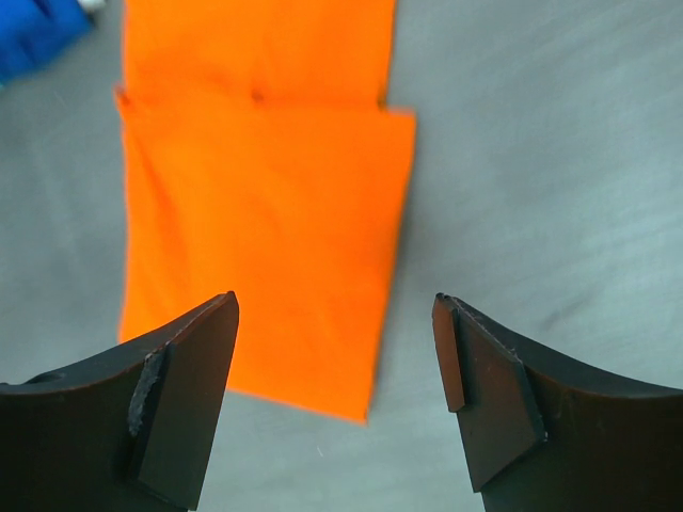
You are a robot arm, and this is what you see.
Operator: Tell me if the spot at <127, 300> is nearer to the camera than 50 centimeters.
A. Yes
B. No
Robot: A. Yes
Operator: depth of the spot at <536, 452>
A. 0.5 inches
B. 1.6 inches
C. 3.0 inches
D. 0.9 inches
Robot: C. 3.0 inches
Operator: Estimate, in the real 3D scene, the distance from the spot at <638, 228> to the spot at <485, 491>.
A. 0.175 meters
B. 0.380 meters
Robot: A. 0.175 meters
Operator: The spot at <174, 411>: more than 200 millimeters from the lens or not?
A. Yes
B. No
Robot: B. No
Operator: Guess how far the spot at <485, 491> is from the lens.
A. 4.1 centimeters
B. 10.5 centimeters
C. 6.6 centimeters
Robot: B. 10.5 centimeters
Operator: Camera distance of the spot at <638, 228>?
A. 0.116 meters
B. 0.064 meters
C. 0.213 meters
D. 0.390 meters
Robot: C. 0.213 meters
